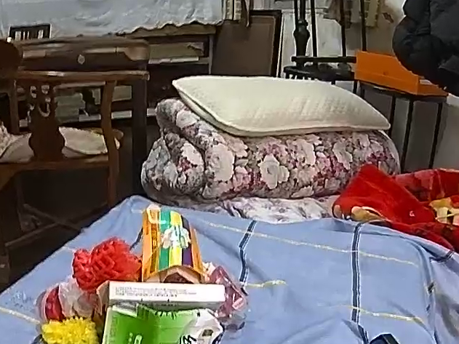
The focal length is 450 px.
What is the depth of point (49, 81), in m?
1.139
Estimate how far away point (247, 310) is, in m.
0.484
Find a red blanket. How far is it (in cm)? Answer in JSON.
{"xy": [454, 230], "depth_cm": 89.7}
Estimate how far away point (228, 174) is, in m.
1.231
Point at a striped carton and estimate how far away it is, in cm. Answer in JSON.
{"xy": [170, 238], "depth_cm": 45.3}
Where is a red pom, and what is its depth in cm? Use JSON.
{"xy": [99, 262], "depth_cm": 38.3}
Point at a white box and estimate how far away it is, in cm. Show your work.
Position in the image: (166, 295)
Edges: (108, 293), (226, 297)
Size in the image = sqrt((226 - 108)^2 + (297 - 293)^2) = 118 px
True size: about 10.2 cm
Depth = focal length * true size / size in the image = 450 * 10.2 / 118 = 38.9 cm
